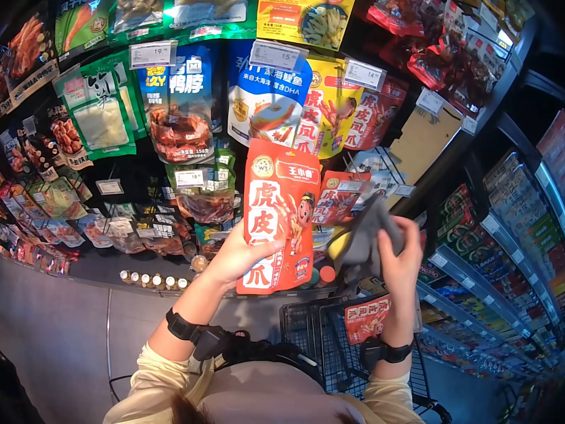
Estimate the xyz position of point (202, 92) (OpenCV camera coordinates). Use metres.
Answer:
(-0.149, -0.226, 0.343)

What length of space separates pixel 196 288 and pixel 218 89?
1.464ft

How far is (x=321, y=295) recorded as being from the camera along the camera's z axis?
146.9 cm

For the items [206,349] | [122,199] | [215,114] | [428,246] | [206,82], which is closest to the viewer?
[206,349]

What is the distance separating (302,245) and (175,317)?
0.822ft

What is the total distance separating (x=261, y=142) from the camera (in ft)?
1.018

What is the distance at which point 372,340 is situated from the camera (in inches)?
11.87

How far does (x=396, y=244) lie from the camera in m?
0.314

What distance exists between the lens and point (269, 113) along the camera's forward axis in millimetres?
400

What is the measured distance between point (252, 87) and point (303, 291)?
1253 millimetres

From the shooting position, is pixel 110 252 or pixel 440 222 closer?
pixel 440 222

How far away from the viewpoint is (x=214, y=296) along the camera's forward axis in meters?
0.297

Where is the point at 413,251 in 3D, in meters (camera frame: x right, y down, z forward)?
(0.200, 0.060, 0.285)

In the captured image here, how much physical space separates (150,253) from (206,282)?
1.200 meters

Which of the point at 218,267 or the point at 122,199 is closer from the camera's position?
the point at 218,267

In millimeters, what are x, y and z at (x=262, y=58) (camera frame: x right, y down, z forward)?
(-28, -224, 258)

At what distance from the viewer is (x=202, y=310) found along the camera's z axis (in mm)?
289

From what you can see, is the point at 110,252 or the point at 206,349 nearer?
the point at 206,349

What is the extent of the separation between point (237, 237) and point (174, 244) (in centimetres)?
65.8

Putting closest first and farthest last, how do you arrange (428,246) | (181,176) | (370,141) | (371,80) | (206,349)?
(206,349) → (371,80) → (181,176) → (370,141) → (428,246)

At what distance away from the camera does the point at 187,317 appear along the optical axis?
280 millimetres

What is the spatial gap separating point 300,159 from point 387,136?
729 millimetres

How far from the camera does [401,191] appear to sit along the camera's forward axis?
0.583 meters
